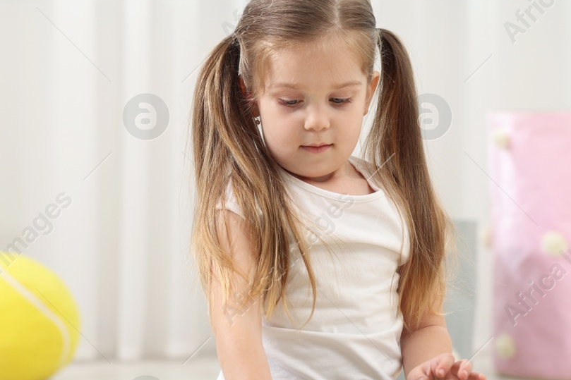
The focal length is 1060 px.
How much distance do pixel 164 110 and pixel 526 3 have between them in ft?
2.55

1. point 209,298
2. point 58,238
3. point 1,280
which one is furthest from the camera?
point 58,238

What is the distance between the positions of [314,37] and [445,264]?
262 millimetres

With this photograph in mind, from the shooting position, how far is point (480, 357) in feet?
6.73

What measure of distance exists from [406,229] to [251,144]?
0.54 feet

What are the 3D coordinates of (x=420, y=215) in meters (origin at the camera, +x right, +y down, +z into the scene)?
(0.13, 0.02, 0.98)

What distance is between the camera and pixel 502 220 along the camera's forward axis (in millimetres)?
1813

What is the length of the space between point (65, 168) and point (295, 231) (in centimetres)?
109

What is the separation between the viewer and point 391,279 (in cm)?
95

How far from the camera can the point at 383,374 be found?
91 centimetres

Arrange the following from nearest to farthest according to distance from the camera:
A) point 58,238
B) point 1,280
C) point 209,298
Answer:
point 209,298 < point 1,280 < point 58,238

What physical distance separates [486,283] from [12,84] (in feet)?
3.17

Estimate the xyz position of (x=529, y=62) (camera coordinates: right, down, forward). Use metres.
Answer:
(0.50, -0.26, 2.18)

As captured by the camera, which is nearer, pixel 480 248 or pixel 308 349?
pixel 308 349

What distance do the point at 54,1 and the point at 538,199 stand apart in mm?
917

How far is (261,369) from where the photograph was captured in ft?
2.66

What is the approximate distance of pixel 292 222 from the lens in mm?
886

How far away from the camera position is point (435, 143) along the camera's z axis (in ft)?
6.77

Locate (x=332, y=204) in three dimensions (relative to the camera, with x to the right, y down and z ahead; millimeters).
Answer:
(41, 12, 923)

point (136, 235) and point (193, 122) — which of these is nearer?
point (193, 122)

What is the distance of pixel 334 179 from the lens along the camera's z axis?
957mm

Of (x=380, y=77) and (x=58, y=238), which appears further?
(x=58, y=238)

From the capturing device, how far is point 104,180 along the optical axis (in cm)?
195
